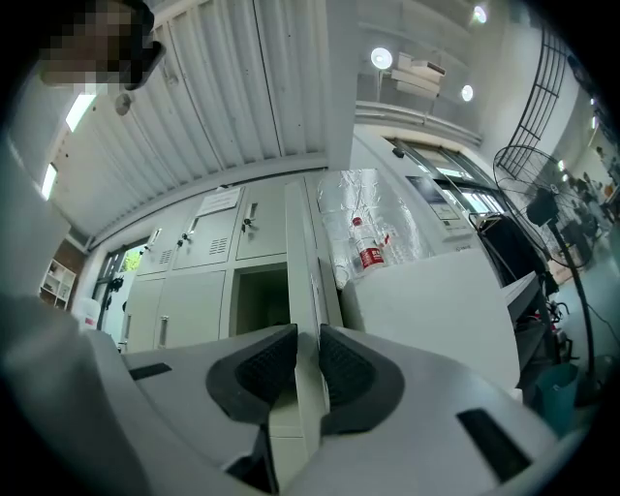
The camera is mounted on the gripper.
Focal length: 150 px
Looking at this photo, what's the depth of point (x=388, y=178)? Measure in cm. 139.7 cm
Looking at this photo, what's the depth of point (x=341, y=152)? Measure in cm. 132.7 cm
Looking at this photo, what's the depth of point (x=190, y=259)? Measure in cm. 45.7 cm
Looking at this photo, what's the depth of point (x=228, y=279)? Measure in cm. 40.6 cm
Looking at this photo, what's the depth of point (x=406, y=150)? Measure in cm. 245.5 cm
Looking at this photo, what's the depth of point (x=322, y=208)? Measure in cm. 58.1 cm
